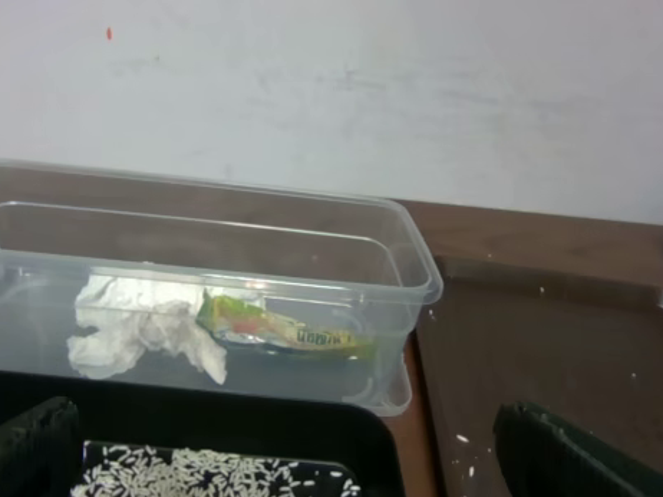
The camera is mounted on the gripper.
**Question:** Looking at this photo, what's the depth of the brown tray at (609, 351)?
**Answer:** 387 mm.

**Question:** How far must the arm move sideways so the gripper is aligned with the brown tray?
**Answer:** Approximately 268 mm to the right.

